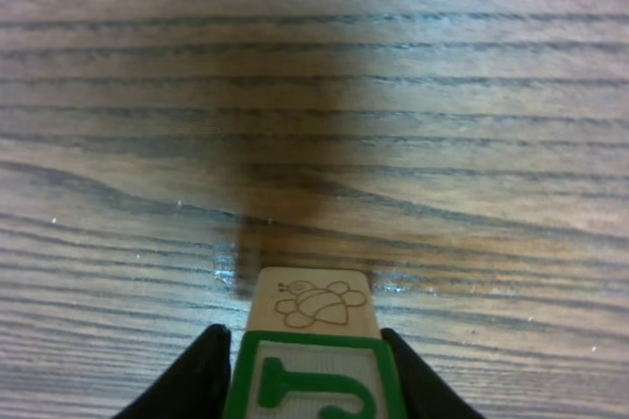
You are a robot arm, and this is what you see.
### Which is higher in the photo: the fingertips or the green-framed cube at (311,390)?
the fingertips

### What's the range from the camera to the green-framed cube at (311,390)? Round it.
0.07 m

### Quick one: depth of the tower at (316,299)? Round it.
0.09 m

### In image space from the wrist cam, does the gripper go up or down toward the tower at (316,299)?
up

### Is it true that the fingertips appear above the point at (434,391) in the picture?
yes

